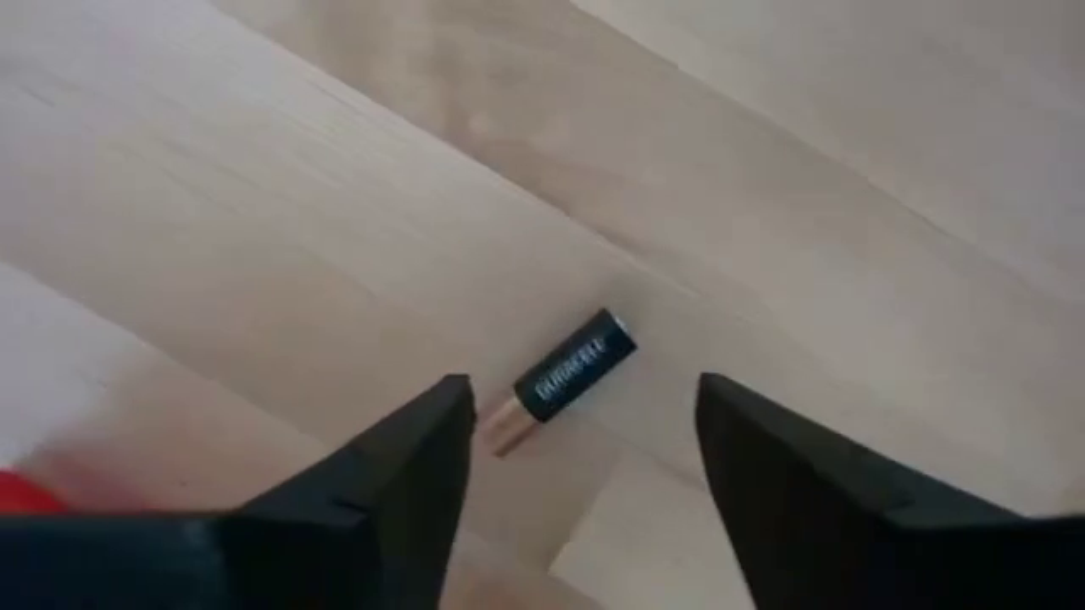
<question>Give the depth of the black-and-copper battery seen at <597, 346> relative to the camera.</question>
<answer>It's roughly 14.6 cm from the lens.</answer>
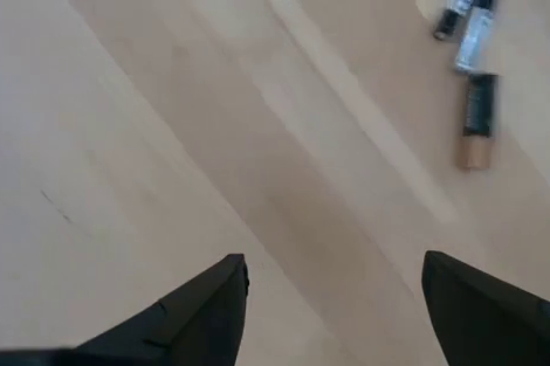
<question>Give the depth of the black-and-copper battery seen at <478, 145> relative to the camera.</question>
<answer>It's roughly 19.1 cm from the lens.</answer>
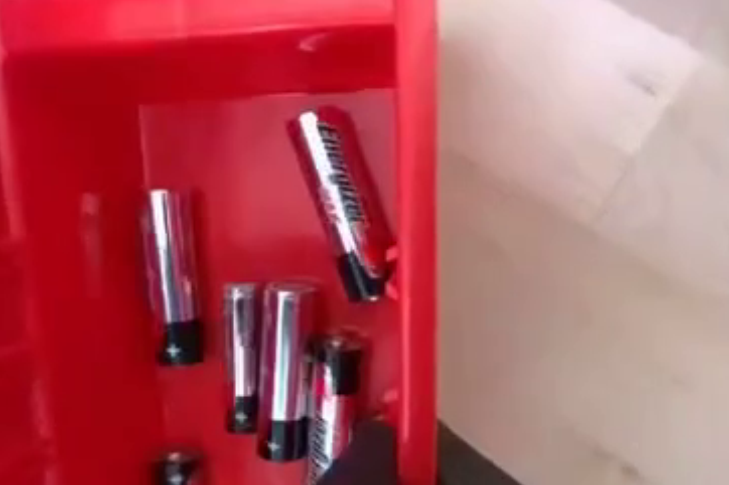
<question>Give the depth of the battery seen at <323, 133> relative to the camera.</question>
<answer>It's roughly 15.9 cm from the lens.</answer>
